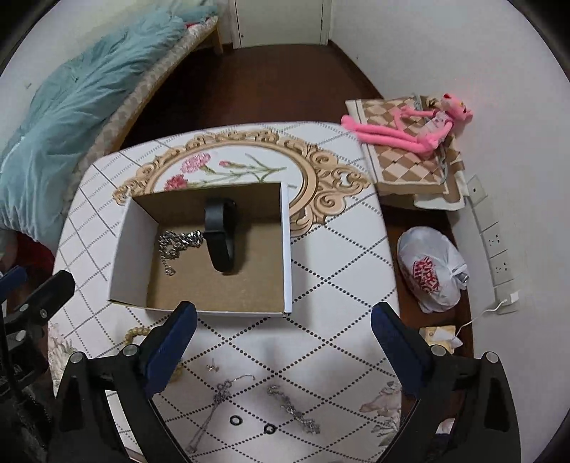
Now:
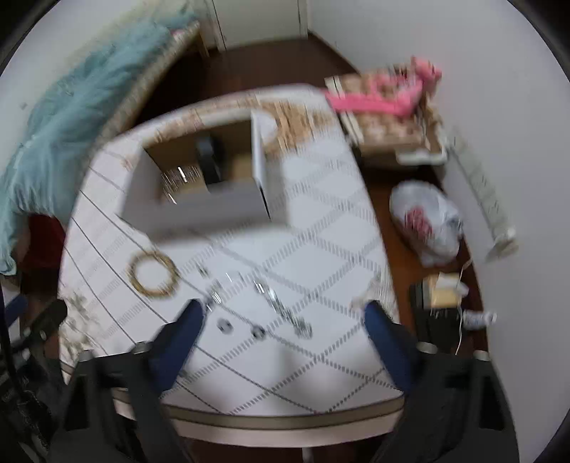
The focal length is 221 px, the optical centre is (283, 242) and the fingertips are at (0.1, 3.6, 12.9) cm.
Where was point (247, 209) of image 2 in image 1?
[266, 316]
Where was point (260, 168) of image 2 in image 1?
[289, 281]
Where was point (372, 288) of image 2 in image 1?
[382, 395]
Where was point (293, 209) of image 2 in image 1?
[315, 301]
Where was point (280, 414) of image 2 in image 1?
out of view
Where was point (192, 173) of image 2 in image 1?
[196, 237]
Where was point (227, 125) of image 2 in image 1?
[244, 186]
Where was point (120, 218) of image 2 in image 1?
[109, 292]
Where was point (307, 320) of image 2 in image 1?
[316, 421]
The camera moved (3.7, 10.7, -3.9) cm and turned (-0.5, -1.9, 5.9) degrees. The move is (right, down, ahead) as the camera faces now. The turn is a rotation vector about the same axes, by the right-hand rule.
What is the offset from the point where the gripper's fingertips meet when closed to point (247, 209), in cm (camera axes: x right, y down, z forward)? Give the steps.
Same point in image 1: (266, 316)
Lens distortion: small
Without the rotation = (266, 316) rotated by (0.5, 1.9, -5.9) degrees = (281, 315)
Shift in y = 315 − 209 = 106 px
Pixels from centre = 315 − 242 = 73 px
Depth = (focal length × move down − pixels from centre × move ahead) / shift = (221 × 10.7 − 73 × (-3.9)) / 106 = (2364.7 − (-284.7)) / 106 = 2649.4 / 106 = 25.0 cm
Right of the camera = (x − centre x) × depth / focal length = (247 − 283) × 25.0 / 221 = -4.1 cm
Down from the camera = (y − centre y) × depth / focal length = (209 − 242) × 25.0 / 221 = -3.7 cm
From the fingertips = (right, down, depth) − fingertips = (-4.1, -3.7, 25.0) − (0.1, 3.6, 12.9) = (-4.2, -7.3, 12.1) cm
Between the fingers? no
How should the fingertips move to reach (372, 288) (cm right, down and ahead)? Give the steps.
Same point in image 1: (382, 395)
Lens distortion: too large to triangulate
Estimated depth ≈ 22.3 cm
Right of the camera ≈ 9.7 cm
Down from the camera ≈ 5.1 cm
From the fingertips = (right, down, depth) − fingertips = (9.7, 5.1, 22.3) − (0.1, 3.6, 12.9) = (9.6, 1.5, 9.4) cm
Between the fingers? no
